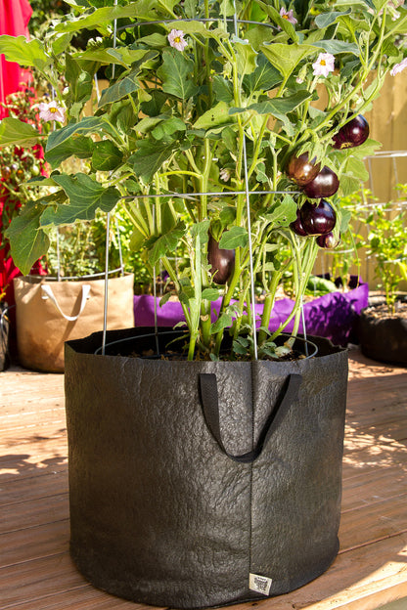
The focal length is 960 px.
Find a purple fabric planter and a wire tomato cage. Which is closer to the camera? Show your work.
Purple fabric planter: pixel (316, 314), depth ≈ 283.2 cm
Wire tomato cage: pixel (201, 194), depth ≈ 151.0 cm
Depths: 151.0 < 283.2
Answer: wire tomato cage
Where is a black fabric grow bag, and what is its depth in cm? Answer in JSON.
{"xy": [203, 471], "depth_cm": 149.1}
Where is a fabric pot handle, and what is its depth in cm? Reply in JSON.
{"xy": [269, 424], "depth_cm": 149.7}
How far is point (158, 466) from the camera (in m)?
1.495
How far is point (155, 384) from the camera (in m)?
1.489
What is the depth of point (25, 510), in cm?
181.1
